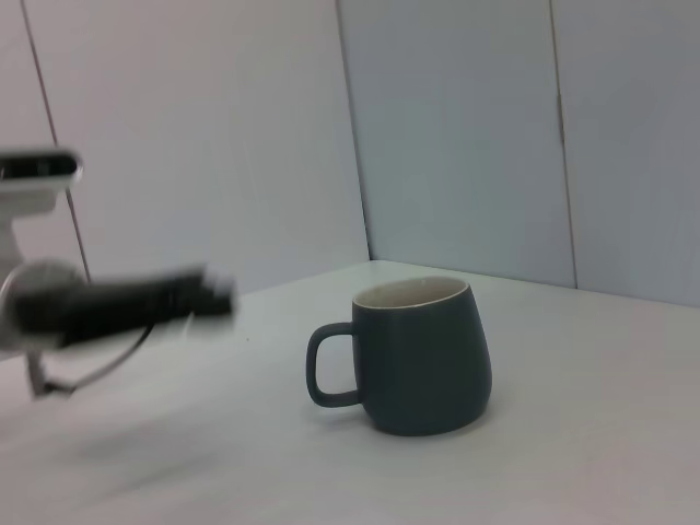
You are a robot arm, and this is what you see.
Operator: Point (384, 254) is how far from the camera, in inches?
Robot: Maybe 39.2 in.
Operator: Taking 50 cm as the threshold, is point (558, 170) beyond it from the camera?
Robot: Yes.
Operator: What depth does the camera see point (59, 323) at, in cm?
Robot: Roughly 38.2 cm.
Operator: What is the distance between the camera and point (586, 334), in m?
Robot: Estimated at 0.564 m.
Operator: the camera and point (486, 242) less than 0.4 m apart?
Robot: No.
